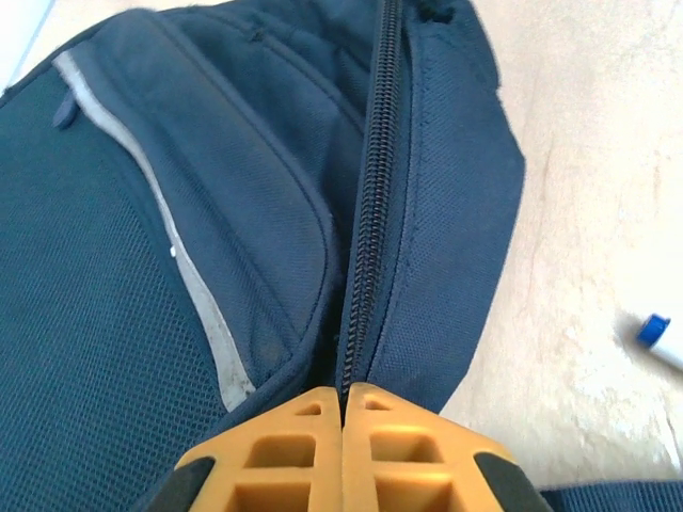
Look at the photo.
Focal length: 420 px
Q: Would shifting the gripper slightly leftward, as seen by the camera, bring it nearer to the blue marker cap seen at (653, 331)?
A: No
Q: Relative to the bag seen at (160, 267), is the camera's pointing error a leftward one?
A: No
Q: Suppose you trimmed away the left half of the picture. Would most of the bag seen at (160, 267) remain?
A: No
